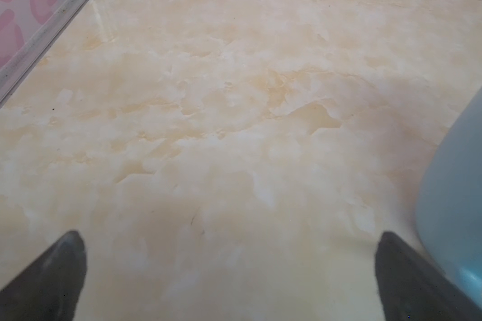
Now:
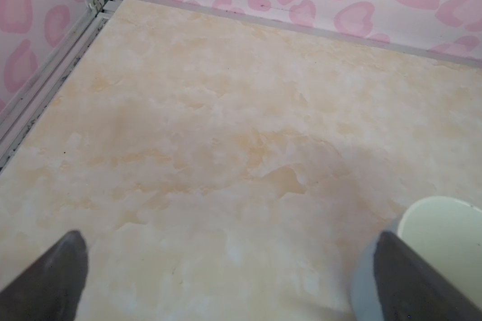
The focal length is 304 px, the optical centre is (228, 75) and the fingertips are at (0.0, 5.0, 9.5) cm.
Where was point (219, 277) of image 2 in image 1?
[249, 223]
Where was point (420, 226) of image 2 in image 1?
out of view
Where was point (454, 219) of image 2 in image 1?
out of view
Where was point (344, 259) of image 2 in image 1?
[401, 190]
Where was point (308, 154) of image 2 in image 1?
[336, 89]
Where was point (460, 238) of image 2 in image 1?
out of view
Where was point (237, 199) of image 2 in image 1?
[261, 139]
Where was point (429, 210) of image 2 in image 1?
out of view
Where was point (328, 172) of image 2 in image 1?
[364, 104]
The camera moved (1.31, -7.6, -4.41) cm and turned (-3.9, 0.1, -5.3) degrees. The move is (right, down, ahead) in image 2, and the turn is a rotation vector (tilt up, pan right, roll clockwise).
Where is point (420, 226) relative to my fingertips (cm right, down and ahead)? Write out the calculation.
In image 1: out of view, so can't triangulate
Estimated depth ~ 20.1 cm
Right of the camera ~ 12.7 cm
Down from the camera ~ 9.4 cm
Offset = (right, down, depth) - fingertips = (12.7, 9.4, 20.1) - (0.0, 5.0, 9.5) = (12.7, 4.4, 10.6) cm
Would closing now pinch that exact spot? no
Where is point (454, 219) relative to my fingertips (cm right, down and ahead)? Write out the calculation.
In image 1: out of view, so can't triangulate
Estimated depth ~ 19.7 cm
Right of the camera ~ 14.7 cm
Down from the camera ~ 8.8 cm
Offset = (right, down, depth) - fingertips = (14.7, 8.8, 19.7) - (0.0, 5.0, 9.5) = (14.7, 3.8, 10.2) cm
Would closing now pinch that exact spot? no
